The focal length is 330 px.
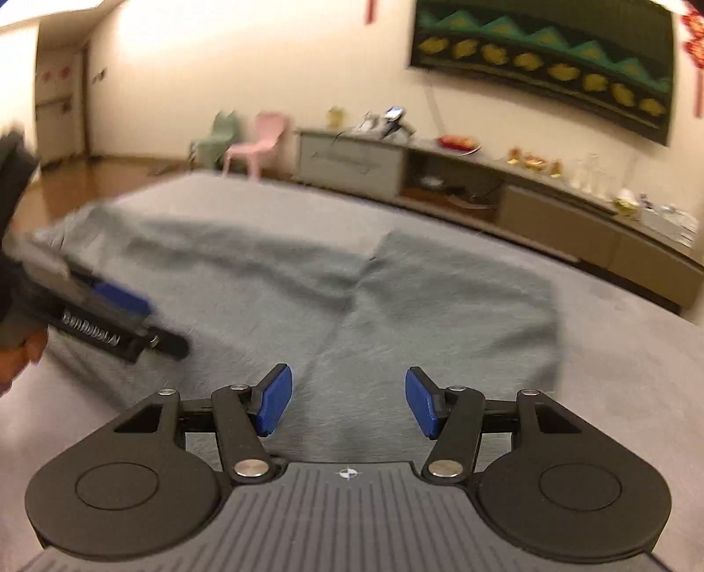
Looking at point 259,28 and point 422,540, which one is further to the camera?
point 259,28

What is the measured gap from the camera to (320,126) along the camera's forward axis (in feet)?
6.156

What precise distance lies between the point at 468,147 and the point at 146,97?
3.125m

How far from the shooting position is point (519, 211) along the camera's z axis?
4.330 ft

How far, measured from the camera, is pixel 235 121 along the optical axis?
211.5 centimetres

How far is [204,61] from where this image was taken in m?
1.948

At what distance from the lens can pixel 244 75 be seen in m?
1.904

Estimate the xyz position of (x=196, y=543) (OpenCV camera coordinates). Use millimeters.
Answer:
(-26, 40, 39)

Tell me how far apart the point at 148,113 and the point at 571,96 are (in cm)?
356.2

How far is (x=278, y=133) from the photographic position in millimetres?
2009

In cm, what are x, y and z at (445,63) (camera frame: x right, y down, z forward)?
(45.8, -119.8, 130.6)

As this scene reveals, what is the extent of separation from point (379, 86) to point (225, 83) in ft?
4.178

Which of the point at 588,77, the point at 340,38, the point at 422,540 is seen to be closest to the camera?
the point at 422,540

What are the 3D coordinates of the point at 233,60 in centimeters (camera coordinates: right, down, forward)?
(-90.9, -179.9, 185.8)

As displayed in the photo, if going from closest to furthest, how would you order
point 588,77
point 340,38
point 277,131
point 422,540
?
point 422,540 → point 588,77 → point 340,38 → point 277,131

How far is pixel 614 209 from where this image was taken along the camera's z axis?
3.903ft

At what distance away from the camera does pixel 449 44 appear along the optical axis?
1.233 m

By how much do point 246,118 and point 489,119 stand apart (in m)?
1.689

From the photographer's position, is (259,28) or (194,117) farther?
(194,117)

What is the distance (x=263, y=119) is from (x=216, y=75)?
678 millimetres

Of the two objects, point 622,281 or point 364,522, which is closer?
point 364,522

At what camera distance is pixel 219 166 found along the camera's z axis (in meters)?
2.164

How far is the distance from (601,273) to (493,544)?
1.708 m
